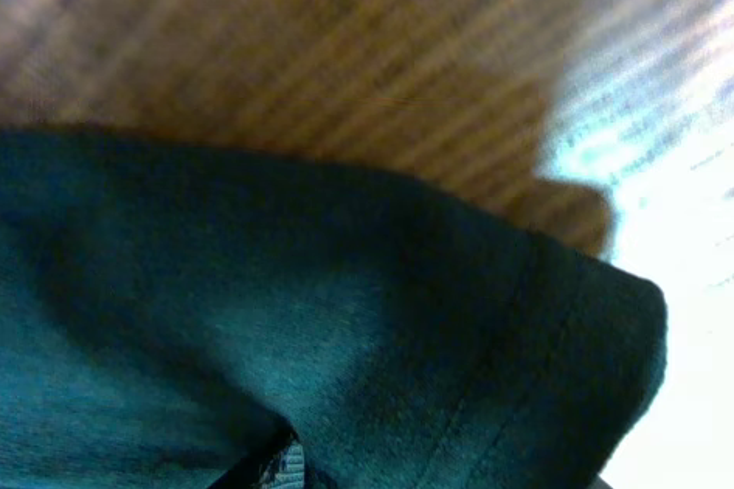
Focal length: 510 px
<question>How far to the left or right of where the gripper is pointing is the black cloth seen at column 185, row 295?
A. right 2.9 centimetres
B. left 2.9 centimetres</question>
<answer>B.</answer>
